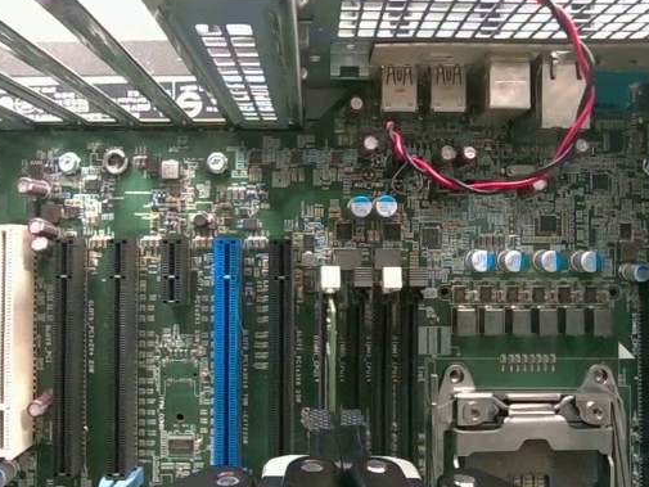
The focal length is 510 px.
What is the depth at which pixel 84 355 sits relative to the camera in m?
0.20

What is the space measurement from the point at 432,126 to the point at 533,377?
0.348 ft

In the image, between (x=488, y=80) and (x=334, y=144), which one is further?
(x=334, y=144)

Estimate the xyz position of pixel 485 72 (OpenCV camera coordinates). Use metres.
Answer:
(0.056, -0.060, 0.177)

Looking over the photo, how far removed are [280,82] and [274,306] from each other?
0.282 ft

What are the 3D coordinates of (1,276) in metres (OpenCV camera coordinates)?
(-0.120, 0.012, 0.183)

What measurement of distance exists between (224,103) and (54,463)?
0.482 ft

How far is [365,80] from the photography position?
0.19 meters

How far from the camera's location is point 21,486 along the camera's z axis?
0.640 feet

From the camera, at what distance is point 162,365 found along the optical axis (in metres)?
0.20

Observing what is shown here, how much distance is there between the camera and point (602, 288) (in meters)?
0.20

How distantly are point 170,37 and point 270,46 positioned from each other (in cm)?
2.2

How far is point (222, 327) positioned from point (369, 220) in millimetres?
70

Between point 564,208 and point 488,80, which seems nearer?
point 488,80

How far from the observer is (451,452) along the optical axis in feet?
0.65

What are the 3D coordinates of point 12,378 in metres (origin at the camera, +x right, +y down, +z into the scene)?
(-0.116, 0.050, 0.184)

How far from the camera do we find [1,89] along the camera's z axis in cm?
15.0

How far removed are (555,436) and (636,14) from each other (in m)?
0.15

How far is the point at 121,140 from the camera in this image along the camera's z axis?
19.7cm

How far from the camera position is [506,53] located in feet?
0.56

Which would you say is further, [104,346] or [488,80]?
[104,346]
